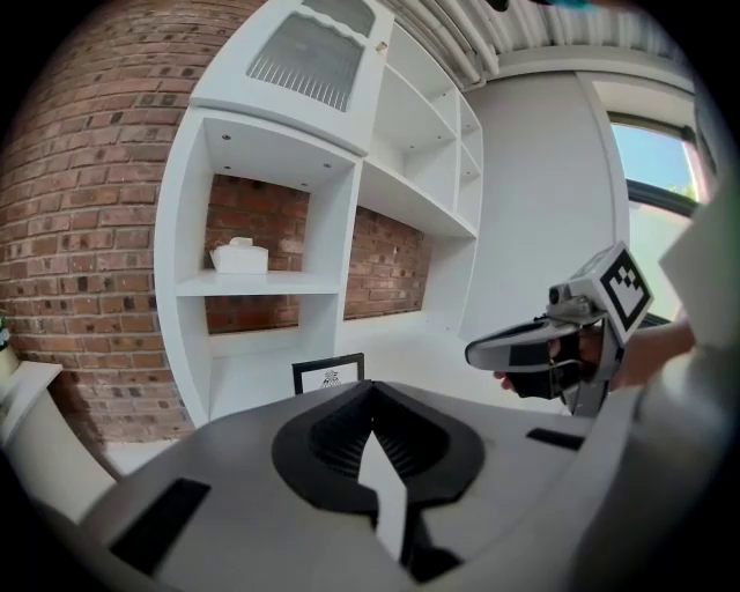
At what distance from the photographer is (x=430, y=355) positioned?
62.8 centimetres

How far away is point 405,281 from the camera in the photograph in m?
0.97

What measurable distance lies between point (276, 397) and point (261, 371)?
101 mm

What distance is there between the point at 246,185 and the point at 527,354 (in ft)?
2.21

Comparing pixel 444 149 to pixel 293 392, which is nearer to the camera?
pixel 293 392

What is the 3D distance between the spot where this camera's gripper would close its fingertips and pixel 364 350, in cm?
51.6

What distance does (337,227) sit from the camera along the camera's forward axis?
12.67 inches

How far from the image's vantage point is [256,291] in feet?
0.75

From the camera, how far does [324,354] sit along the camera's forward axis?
37.4 centimetres

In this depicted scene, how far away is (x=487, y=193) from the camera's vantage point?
0.69 meters

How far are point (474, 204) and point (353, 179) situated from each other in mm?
727

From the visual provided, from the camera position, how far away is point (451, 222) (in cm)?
59.7

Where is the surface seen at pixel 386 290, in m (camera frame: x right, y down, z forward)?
(0.090, -0.029, 0.883)

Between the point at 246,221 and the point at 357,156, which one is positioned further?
the point at 246,221

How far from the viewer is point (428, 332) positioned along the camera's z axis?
2.869ft

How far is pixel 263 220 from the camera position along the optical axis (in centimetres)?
45.4

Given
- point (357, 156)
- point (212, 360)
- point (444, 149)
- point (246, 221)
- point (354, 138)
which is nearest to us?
point (354, 138)

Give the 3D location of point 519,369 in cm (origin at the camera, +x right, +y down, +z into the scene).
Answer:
(13.4, 6.5, 12.0)

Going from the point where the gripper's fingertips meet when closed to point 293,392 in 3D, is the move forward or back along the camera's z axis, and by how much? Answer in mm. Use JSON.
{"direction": "forward", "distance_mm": 229}

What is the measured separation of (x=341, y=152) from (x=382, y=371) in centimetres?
54.0

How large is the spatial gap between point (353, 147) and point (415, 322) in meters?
0.86

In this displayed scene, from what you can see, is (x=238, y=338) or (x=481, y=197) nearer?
(x=238, y=338)

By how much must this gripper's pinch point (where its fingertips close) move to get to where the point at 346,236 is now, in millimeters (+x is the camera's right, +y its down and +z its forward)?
(-49, -161, 192)

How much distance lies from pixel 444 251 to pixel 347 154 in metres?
0.75

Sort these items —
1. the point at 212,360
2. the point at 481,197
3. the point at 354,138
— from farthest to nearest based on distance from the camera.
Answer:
the point at 481,197, the point at 212,360, the point at 354,138

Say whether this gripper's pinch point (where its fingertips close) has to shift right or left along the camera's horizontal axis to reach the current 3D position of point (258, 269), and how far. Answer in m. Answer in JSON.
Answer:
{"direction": "left", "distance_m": 0.233}

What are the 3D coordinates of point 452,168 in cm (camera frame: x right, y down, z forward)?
(30.2, -46.5, 51.2)
